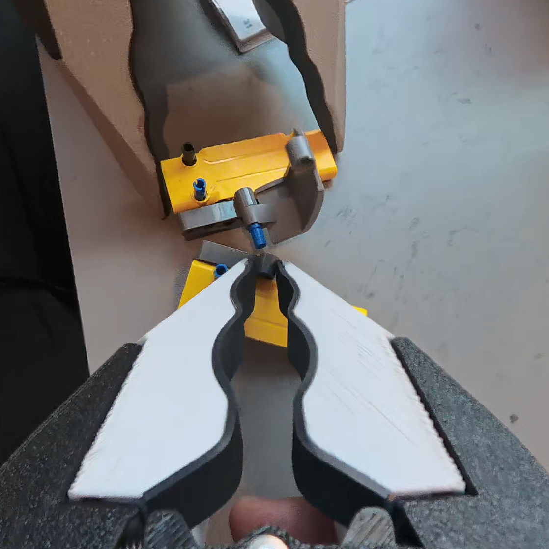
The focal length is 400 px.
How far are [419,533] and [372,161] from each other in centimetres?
16.0

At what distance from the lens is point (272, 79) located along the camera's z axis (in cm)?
19.7

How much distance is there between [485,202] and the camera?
18.2 centimetres

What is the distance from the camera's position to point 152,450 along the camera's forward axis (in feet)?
0.221

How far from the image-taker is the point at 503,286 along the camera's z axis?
171mm

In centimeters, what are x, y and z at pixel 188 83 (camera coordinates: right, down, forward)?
(-4.1, -8.9, 19.6)

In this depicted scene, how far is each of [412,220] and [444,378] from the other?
0.353ft

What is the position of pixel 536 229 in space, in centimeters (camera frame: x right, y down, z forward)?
(11.6, -1.8, 17.8)

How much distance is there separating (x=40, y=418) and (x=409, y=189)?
0.822 ft

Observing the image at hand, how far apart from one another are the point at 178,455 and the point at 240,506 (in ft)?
0.299

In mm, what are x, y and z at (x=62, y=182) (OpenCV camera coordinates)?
(-95, -40, 181)

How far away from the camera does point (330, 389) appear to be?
0.267ft

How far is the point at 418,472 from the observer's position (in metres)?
0.065

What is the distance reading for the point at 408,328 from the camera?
0.165 m

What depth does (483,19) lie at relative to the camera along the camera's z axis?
8.19 inches

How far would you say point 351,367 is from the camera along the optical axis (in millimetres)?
87
